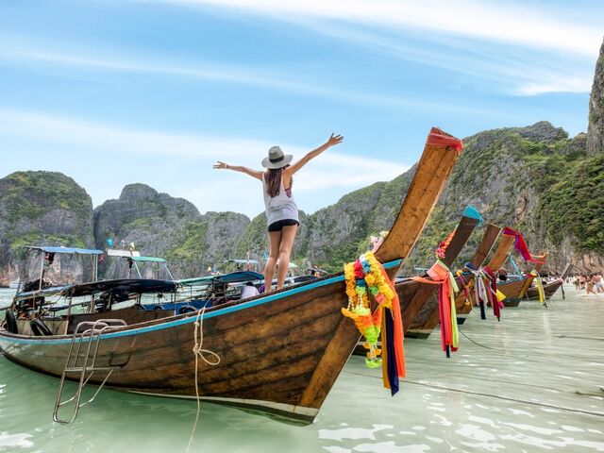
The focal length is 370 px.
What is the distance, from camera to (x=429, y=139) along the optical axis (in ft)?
8.13

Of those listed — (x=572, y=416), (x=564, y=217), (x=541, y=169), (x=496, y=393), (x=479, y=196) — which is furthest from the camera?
(x=479, y=196)

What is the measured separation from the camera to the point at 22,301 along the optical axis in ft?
34.3

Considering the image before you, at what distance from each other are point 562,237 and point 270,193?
51.3 m

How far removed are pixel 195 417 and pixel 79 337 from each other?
5.84 ft

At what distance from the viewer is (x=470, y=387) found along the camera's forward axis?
13.9 feet

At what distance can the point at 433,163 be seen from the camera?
2557mm

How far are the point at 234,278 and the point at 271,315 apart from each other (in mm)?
9690

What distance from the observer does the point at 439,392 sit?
4105 millimetres

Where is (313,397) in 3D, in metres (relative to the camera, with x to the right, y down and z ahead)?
(0.10, 1.38, 2.99)

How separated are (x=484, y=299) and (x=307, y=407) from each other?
676cm

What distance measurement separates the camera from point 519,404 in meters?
3.60

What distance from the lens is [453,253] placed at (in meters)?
5.95

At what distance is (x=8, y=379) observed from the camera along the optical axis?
19.3ft

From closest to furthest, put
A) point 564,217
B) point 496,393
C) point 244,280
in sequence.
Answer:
point 496,393 → point 244,280 → point 564,217

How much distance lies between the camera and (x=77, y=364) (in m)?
4.36

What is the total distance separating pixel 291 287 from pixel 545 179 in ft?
219

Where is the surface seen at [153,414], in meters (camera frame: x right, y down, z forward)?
(-1.45, 1.84, 3.61)

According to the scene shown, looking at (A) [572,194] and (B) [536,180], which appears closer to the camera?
(A) [572,194]

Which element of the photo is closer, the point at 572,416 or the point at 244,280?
the point at 572,416

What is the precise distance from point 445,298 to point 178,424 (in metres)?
3.18

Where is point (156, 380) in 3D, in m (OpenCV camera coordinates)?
(-1.47, 1.56, 3.74)

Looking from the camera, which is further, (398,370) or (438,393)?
(438,393)
